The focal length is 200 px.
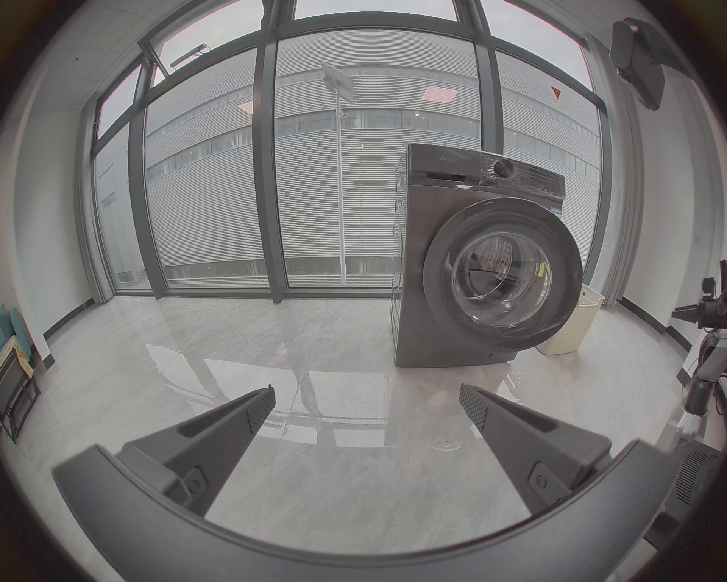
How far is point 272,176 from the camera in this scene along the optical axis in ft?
3.690

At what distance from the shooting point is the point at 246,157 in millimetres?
1075

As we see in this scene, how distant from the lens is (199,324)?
109.4 cm

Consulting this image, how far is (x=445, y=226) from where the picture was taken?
0.522 m

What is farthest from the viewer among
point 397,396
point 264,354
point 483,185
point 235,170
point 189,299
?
point 189,299

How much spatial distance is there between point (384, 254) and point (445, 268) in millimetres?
828

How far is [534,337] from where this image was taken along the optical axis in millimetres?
489

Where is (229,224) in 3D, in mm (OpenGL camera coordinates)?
(-1014, 501, -1282)

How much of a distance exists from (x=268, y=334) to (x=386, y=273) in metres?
0.897

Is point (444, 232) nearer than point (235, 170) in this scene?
Yes

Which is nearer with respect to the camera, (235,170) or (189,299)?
(235,170)

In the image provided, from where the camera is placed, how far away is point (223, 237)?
132.6cm

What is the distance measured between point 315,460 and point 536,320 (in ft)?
2.604

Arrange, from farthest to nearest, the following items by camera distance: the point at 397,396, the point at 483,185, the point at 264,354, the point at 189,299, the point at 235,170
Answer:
the point at 189,299 > the point at 235,170 > the point at 264,354 > the point at 397,396 > the point at 483,185

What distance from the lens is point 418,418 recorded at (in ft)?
1.944

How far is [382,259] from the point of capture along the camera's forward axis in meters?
1.391

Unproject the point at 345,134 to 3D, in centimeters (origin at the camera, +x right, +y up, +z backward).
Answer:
(-10.6, 98.0, -103.5)

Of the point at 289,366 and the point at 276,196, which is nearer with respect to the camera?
the point at 289,366

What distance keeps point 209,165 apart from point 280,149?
1.964ft

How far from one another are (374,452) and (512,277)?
757 millimetres

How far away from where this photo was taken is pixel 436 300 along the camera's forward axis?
24.00 inches

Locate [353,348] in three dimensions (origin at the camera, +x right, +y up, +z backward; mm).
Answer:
(-44, -285, -948)

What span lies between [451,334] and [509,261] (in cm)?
33.7
